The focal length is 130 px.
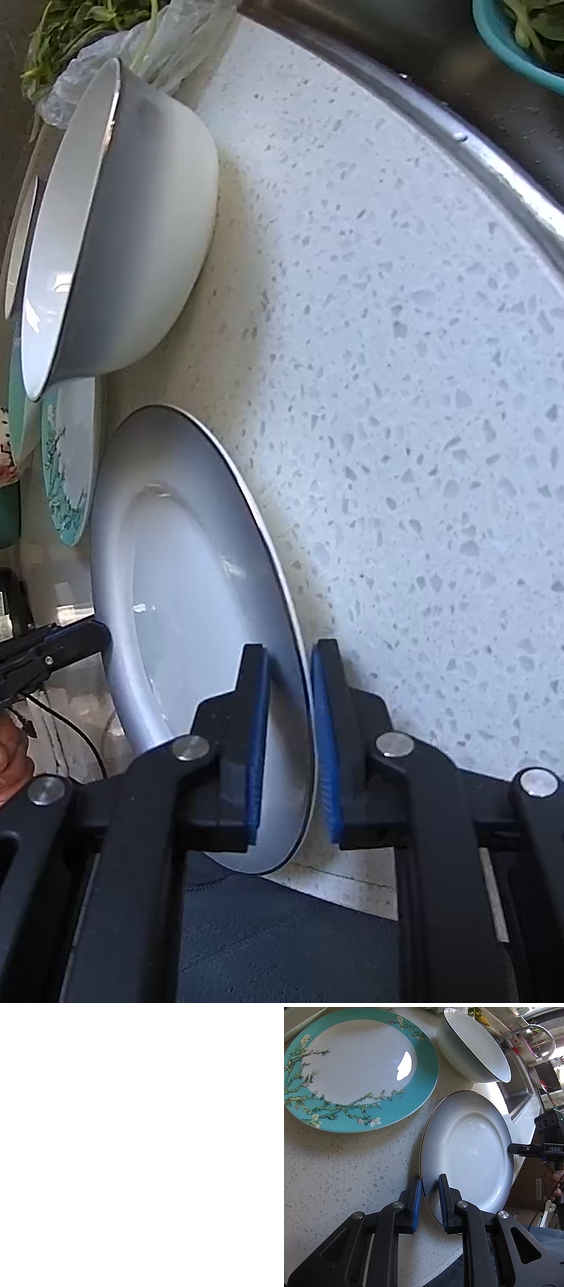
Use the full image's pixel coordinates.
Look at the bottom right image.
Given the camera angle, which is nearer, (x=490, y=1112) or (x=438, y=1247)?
(x=438, y=1247)

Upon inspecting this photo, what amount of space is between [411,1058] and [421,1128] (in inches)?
3.71

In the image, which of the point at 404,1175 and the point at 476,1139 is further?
the point at 476,1139

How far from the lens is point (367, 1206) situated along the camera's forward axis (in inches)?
4.03

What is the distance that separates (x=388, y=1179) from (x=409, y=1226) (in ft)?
0.198

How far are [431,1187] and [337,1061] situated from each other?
0.544 feet

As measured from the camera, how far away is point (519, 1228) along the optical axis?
4.6 cm

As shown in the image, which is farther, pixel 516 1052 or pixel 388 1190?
pixel 516 1052

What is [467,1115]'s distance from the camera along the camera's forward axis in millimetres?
163

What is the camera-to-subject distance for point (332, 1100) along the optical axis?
0.096m

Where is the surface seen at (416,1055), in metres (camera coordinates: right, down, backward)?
(-0.011, -0.123, -0.149)

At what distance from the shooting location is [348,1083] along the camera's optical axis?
0.342 feet

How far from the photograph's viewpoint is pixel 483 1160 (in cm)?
17.1

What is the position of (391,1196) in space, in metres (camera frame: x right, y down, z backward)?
(-0.031, 0.046, -0.115)

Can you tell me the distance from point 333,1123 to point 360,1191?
61mm

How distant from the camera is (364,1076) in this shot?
0.371 feet

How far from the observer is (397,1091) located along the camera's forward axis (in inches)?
5.14
